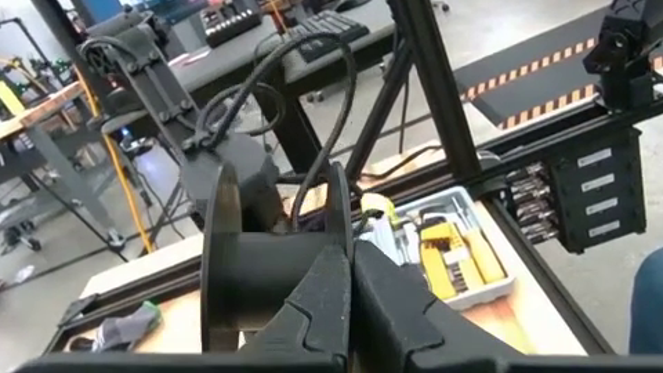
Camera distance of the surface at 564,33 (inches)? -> 106.9
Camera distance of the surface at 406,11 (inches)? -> 21.6
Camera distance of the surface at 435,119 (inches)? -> 24.5
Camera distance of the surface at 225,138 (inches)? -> 13.4
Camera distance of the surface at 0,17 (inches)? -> 144.8
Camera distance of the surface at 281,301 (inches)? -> 4.4
